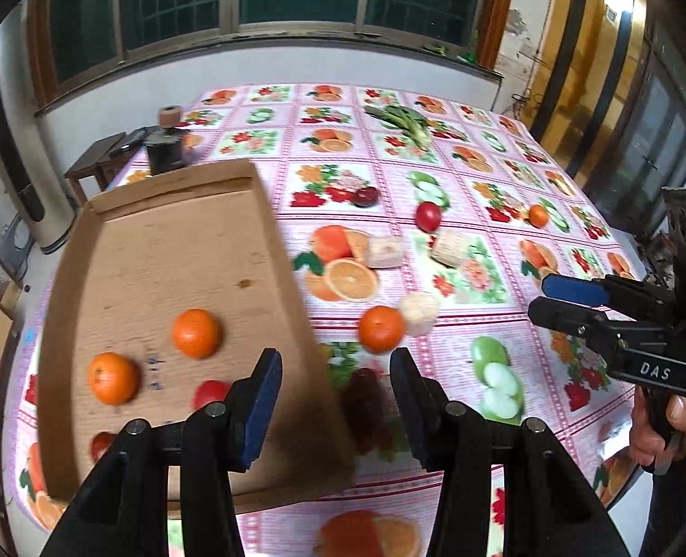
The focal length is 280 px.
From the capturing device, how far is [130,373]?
0.136 meters

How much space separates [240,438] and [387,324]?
13.3 cm

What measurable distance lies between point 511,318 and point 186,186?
360 mm

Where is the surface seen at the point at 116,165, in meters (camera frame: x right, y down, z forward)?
(-1.036, -0.530, 0.908)

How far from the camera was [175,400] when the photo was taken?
0.490ft

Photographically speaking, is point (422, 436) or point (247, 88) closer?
point (422, 436)

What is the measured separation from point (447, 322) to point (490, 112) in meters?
0.703

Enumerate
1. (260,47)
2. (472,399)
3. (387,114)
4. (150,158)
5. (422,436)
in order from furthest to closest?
(260,47) → (387,114) → (150,158) → (472,399) → (422,436)

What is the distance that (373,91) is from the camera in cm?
55.9

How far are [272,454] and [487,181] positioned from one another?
0.442 m

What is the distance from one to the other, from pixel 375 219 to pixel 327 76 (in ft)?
3.936

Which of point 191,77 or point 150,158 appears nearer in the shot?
point 150,158

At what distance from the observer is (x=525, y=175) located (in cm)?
43.6

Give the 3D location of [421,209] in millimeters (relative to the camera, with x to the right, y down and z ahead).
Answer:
(81, -71, 276)

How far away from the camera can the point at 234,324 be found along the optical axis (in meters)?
0.193

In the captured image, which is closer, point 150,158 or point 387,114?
point 150,158

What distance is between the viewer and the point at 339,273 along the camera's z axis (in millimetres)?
240

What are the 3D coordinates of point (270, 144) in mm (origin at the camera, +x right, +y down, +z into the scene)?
(-106, -200, 375)

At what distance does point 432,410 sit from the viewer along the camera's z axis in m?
0.077

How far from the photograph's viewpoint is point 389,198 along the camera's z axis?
315mm

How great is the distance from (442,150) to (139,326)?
483 millimetres

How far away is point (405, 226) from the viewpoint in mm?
288

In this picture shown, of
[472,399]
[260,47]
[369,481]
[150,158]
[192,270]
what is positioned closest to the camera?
[369,481]
